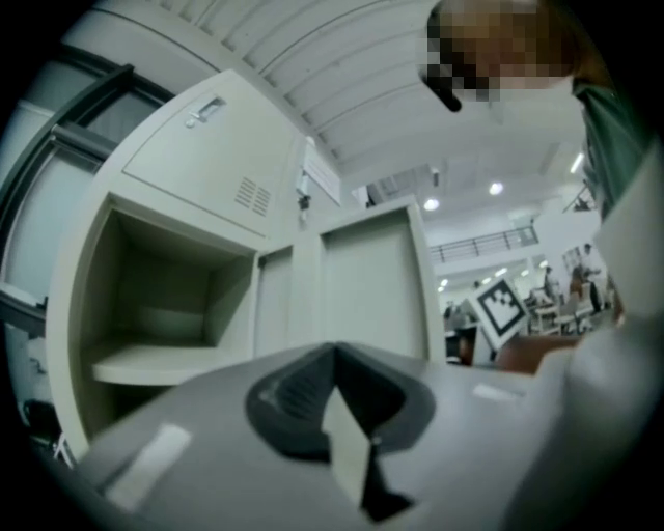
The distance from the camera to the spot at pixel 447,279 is four hundred ninety-two centimetres.
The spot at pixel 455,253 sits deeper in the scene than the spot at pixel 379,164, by three hundred fifty-five centimetres.
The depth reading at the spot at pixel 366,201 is two hundred sixty-four centimetres.
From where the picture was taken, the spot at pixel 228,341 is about twenty-nine centimetres away.
